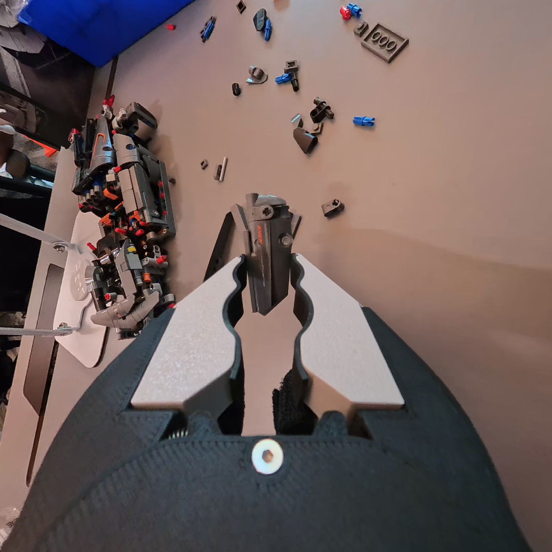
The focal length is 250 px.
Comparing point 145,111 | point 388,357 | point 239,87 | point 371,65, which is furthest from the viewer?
point 145,111

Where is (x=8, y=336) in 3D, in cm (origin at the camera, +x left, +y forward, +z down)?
(164.0, 147.9, 37.4)

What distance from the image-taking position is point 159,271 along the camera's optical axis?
0.275m

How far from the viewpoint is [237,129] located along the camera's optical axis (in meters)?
0.254

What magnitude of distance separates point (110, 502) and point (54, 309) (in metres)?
0.527

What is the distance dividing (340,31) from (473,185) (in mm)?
168

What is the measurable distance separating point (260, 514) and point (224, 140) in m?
0.290

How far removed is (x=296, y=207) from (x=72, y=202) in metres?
0.454

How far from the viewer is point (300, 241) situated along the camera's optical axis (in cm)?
20.4

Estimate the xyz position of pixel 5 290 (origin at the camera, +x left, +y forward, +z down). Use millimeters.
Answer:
(928, 831, 52)

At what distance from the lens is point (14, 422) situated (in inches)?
18.22

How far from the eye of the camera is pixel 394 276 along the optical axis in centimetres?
16.5

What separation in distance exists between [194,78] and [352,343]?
0.358 metres

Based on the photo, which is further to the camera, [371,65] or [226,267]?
[371,65]

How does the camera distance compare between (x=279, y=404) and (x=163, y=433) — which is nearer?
(x=163, y=433)

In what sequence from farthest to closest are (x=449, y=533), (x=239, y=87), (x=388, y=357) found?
(x=239, y=87)
(x=388, y=357)
(x=449, y=533)

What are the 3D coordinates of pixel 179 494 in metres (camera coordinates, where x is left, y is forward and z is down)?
(0.017, 0.043, 0.039)

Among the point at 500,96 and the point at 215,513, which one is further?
the point at 500,96

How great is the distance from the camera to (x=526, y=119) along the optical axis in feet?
0.469

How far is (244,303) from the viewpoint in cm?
22.3

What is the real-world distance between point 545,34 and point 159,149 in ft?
1.134

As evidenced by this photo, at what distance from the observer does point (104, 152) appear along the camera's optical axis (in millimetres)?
274

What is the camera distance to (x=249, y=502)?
0.138ft
